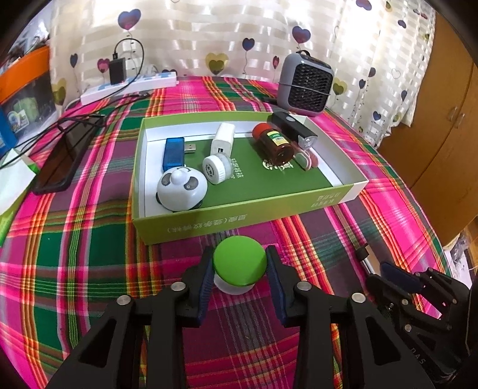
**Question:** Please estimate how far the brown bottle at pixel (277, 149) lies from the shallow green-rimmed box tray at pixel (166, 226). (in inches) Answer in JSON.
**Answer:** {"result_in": 5.4}

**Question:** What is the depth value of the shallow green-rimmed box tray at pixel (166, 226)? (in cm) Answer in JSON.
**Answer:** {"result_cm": 11.6}

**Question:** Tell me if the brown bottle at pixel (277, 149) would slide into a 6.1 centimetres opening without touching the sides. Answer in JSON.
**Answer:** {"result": true}

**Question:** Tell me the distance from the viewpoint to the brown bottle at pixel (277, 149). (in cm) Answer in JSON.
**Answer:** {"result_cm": 18.8}

